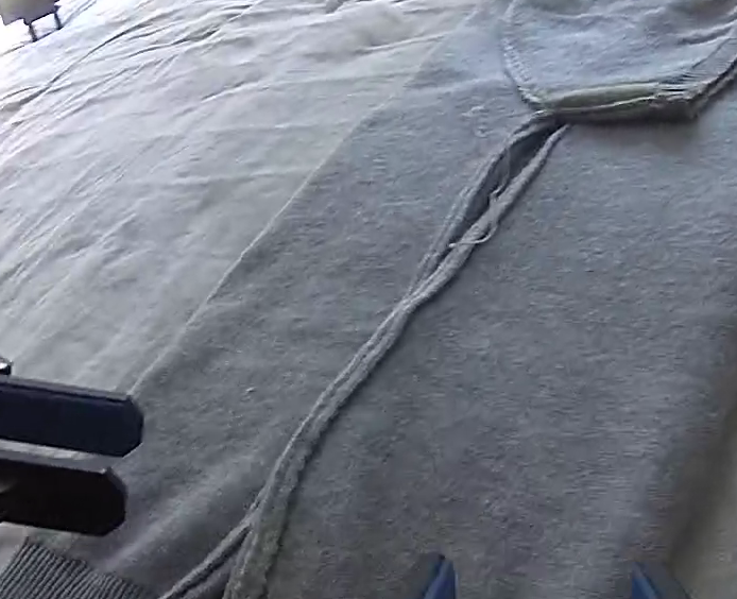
Calculate the distance from the surface at column 400, row 115 to the surface at column 447, row 544. Measure in cm. Tell me briefly. About 26.1cm apart.
Calculate the distance from the surface at column 353, row 150 to the surface at column 315, row 416. Measure in cm. Tell me briefly. About 17.9cm apart.
Calculate the distance from the surface at column 627, row 342 to the surface at column 439, row 82. Measure in cm. Tell me briefly. About 24.0cm apart.
In this photo, does the surface at column 538, row 334 lie less than 35cm from the point the shot was taken from? (yes/no) Yes
depth from camera for the surface at column 353, row 150
Measure in cm. Answer in a sentence. The camera is 39.0cm from the surface at column 353, row 150.
How far off is the surface at column 627, row 342 from whoever took this picture? Measure in cm. Answer in a sentence. I'd say 22.7cm.
What distance separates the surface at column 400, row 115 from the camera? Measure in cm. Tell me briefly. Depth: 40.5cm.
